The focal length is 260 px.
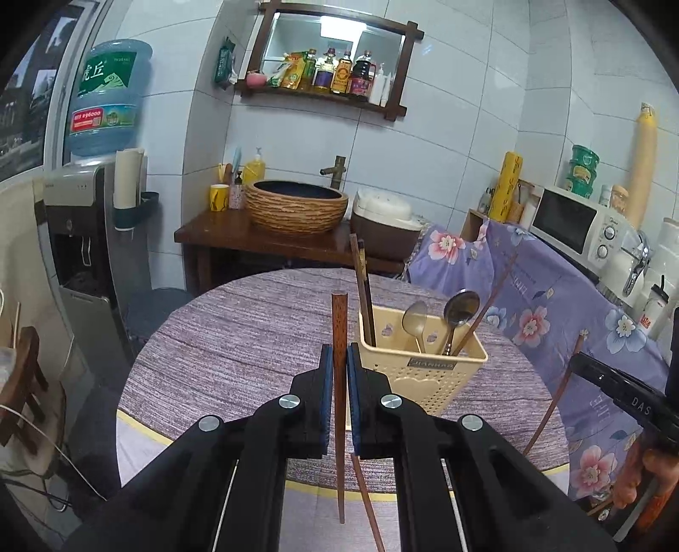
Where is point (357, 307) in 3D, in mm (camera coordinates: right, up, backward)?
(36, -48, -557)

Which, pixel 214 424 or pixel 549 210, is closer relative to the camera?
pixel 214 424

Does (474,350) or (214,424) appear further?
(474,350)

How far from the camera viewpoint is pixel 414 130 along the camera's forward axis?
1042 mm

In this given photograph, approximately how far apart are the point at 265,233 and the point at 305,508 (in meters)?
0.791

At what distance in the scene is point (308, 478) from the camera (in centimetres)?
23.2

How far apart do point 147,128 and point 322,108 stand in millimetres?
740

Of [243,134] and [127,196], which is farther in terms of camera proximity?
[243,134]

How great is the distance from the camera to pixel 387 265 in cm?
84.5

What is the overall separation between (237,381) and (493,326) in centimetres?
59.2

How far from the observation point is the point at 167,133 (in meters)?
0.613

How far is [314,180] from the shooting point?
113.4cm

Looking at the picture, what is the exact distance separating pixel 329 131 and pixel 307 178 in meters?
0.246

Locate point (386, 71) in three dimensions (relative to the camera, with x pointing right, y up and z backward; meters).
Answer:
(0.212, 0.980, -0.886)

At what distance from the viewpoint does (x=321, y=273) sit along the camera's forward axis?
0.661m

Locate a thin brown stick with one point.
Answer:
(552,408)

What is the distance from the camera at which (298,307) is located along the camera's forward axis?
20.30 inches

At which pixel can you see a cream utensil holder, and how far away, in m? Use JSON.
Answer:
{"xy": [425, 374], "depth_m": 0.244}

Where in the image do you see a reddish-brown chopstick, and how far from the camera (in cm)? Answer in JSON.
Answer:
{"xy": [338, 323], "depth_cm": 11.5}

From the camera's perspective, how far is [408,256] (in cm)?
86.6
